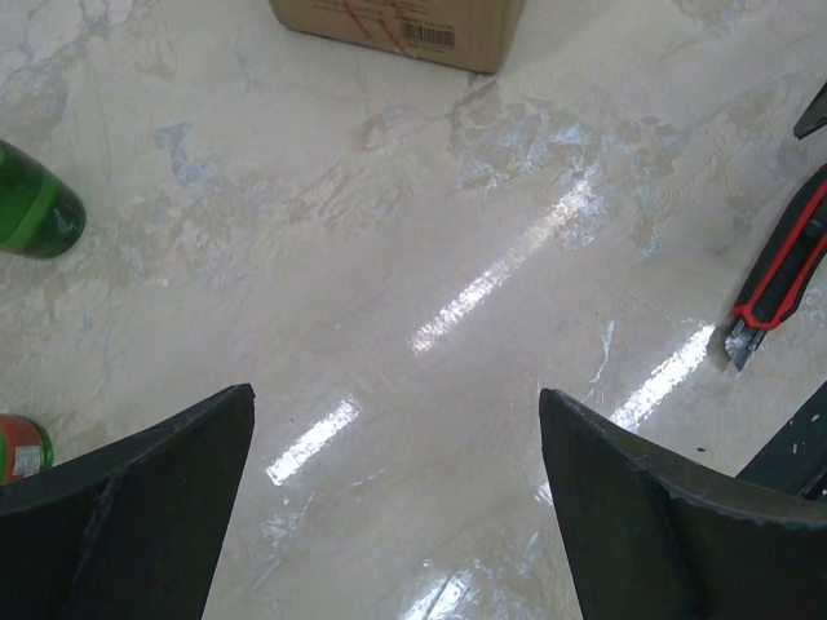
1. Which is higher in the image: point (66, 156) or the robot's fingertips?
Point (66, 156)
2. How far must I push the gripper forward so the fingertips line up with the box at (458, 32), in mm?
293 mm
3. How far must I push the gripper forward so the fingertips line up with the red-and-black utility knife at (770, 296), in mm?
143 mm
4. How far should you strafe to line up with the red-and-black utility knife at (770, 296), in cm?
Right by 23.7 cm
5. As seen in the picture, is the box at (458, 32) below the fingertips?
No
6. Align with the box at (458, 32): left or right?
Right
